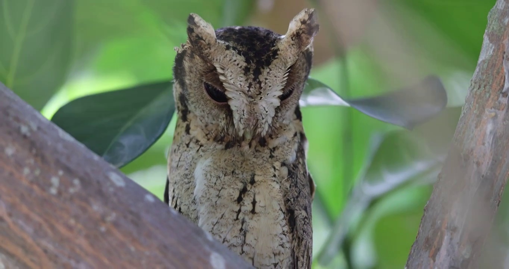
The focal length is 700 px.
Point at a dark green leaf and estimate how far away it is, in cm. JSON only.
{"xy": [387, 103], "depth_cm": 35.7}
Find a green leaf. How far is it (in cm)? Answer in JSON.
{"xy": [393, 171], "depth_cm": 42.5}
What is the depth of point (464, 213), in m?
0.273
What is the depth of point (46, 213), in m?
0.242
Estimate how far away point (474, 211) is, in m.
0.269
